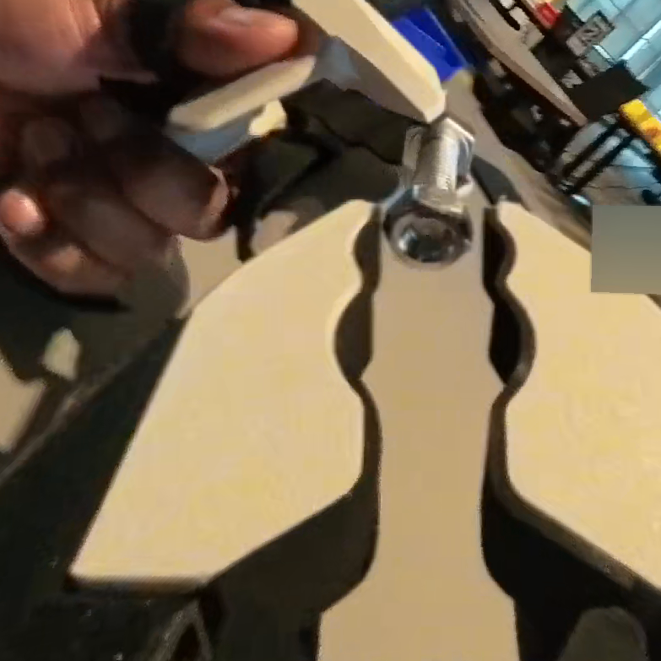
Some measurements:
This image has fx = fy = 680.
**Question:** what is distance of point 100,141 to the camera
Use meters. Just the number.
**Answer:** 0.207

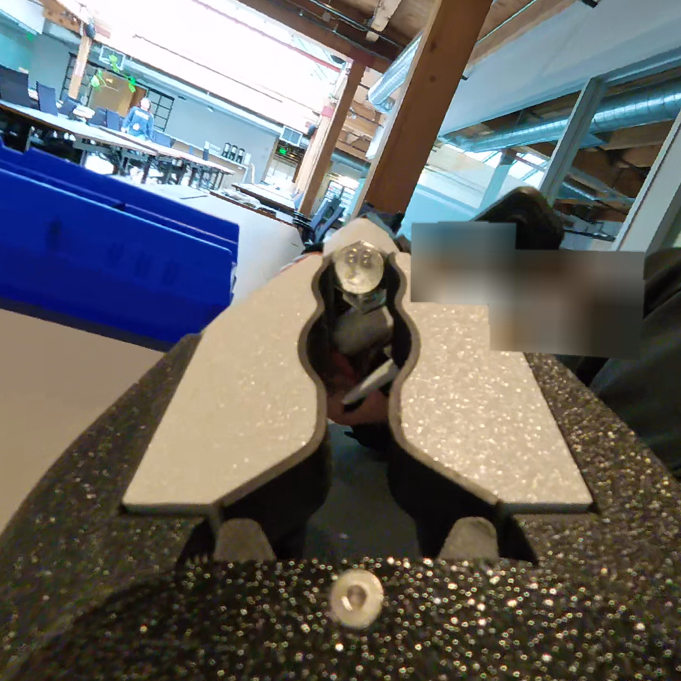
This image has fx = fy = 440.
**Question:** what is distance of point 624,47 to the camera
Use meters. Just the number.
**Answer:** 2.452

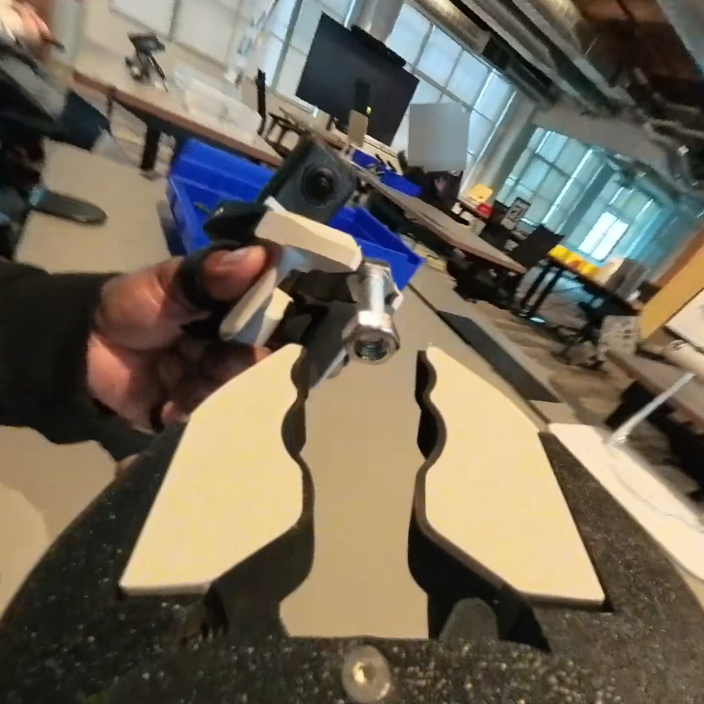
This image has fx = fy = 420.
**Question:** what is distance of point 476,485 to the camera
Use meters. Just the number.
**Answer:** 0.075

